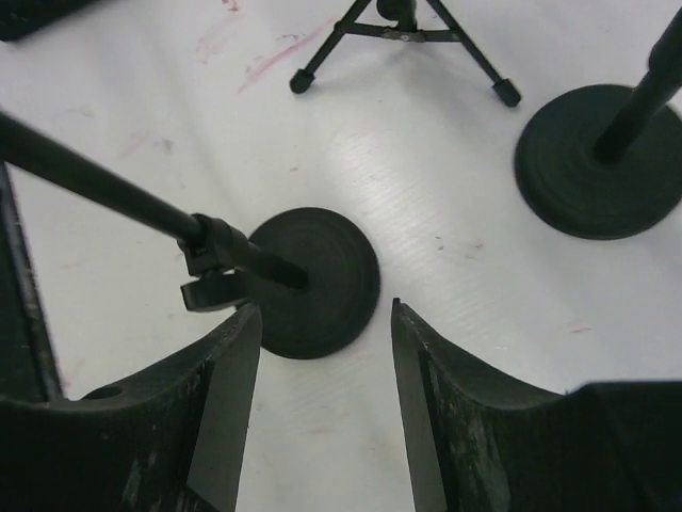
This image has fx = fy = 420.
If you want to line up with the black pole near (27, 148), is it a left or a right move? My answer: left.
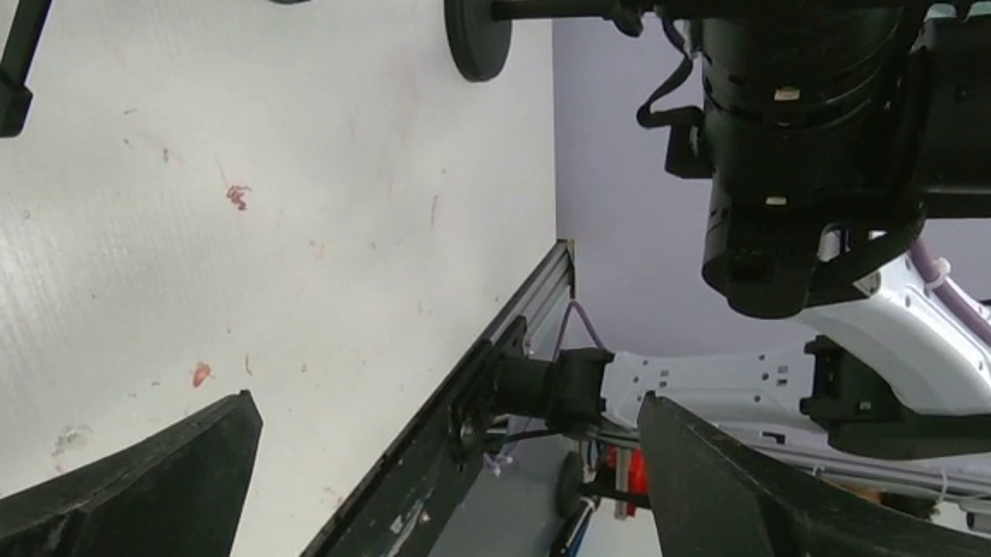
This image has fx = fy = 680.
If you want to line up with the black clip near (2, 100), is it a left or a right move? My answer: left.
